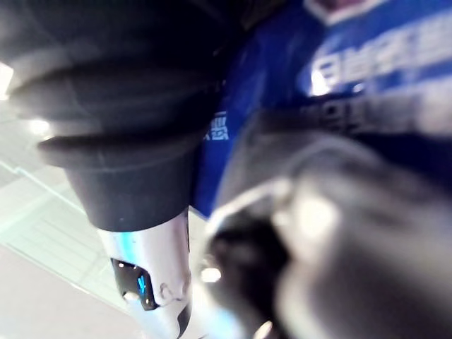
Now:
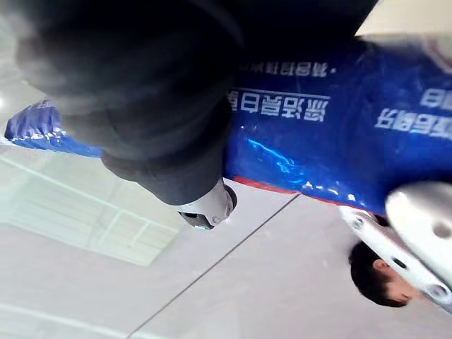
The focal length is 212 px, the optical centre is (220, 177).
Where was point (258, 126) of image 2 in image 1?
moved
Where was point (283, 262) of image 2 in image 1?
hidden
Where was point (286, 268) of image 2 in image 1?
hidden
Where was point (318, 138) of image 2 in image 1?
moved
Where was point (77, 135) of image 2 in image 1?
moved
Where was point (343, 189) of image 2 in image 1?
moved
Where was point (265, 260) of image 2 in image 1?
hidden
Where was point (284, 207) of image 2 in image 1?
hidden
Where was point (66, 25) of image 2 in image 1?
on the gripper
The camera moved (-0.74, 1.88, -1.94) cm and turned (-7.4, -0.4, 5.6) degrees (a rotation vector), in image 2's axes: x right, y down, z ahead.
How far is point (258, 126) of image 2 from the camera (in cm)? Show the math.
Same point in image 1: it moved, so can't triangulate
Estimated depth ~ 8.2 cm
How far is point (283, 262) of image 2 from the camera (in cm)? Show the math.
Same point in image 1: hidden, so can't triangulate
Estimated depth ~ 71.1 cm
